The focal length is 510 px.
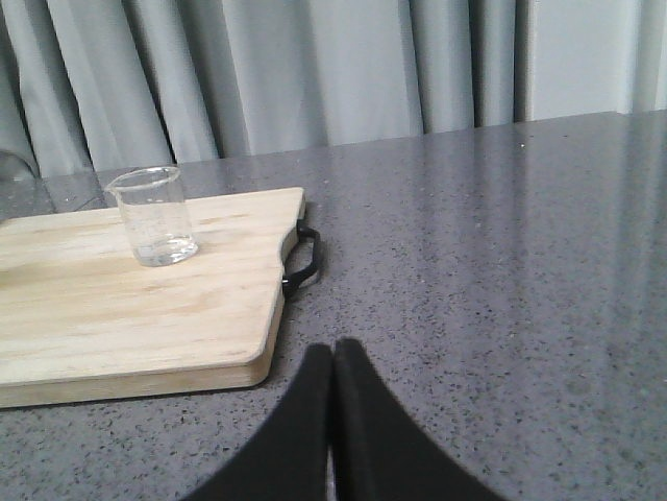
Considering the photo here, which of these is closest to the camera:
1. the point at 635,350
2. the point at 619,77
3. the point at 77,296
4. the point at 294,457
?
the point at 294,457

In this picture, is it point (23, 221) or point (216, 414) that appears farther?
point (23, 221)

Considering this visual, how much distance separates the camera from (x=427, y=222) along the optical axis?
425mm

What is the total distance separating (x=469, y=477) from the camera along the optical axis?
2.63 inches

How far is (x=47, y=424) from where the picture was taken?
0.828 feet

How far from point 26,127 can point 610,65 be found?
82.0 centimetres

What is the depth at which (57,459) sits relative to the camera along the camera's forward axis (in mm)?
230

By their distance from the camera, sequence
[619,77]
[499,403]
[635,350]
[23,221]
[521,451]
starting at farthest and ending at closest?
[619,77]
[23,221]
[635,350]
[499,403]
[521,451]

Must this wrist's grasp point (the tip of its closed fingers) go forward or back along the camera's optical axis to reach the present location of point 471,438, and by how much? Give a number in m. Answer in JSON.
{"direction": "forward", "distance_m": 0.094}

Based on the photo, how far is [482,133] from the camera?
0.683 metres

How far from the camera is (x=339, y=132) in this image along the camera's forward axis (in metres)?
0.745

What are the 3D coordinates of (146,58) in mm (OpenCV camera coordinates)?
(-265, -250, 714)

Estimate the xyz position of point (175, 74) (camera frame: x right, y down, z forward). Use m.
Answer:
(-0.219, -0.223, 0.696)

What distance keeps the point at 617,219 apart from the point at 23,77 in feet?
2.498

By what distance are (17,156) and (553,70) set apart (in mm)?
765

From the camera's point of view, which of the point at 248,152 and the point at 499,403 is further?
the point at 248,152

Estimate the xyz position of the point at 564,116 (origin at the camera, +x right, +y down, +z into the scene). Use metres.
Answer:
(0.310, -0.168, 0.703)

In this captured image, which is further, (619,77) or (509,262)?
(619,77)

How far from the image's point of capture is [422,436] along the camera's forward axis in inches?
3.03

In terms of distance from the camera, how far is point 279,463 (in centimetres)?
6.9

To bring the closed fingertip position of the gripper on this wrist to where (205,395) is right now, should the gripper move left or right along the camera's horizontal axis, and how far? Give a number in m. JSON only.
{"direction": "left", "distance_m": 0.067}

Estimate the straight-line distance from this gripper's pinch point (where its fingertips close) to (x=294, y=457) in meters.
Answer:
0.047

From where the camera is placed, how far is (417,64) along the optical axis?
69.2 centimetres

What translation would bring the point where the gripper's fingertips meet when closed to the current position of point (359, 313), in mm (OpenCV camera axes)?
(12, 13, 190)

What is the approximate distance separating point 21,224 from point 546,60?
0.647 m

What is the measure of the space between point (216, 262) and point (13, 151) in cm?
56.6

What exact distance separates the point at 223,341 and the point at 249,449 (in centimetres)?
19.8
